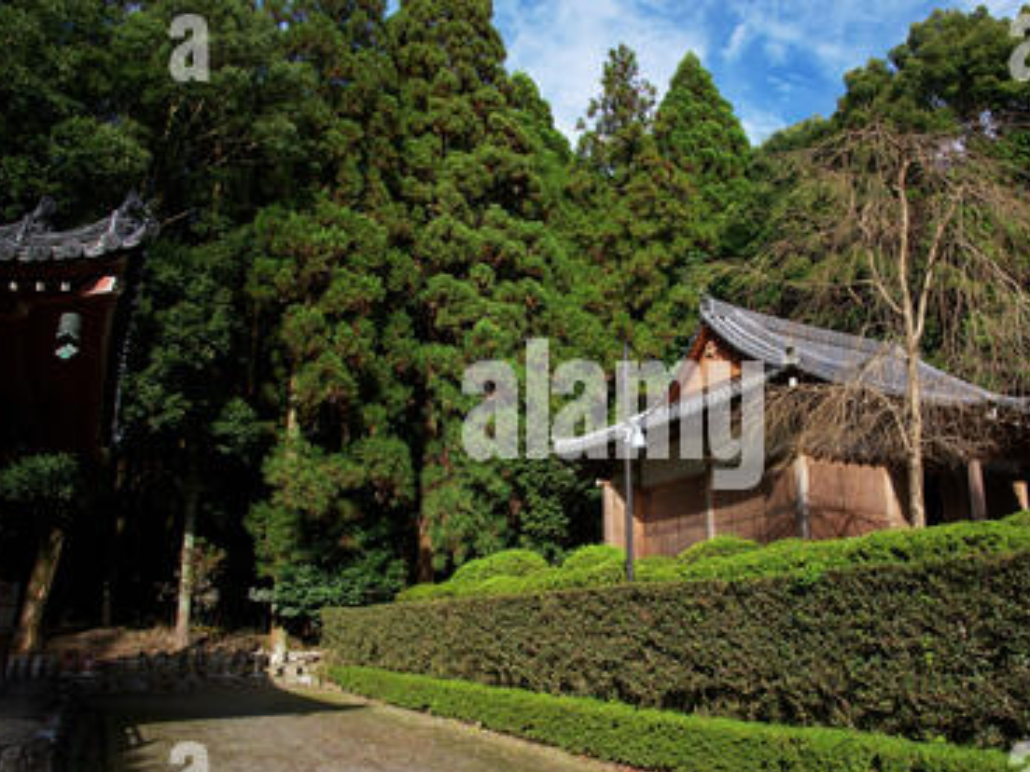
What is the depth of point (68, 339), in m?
5.46
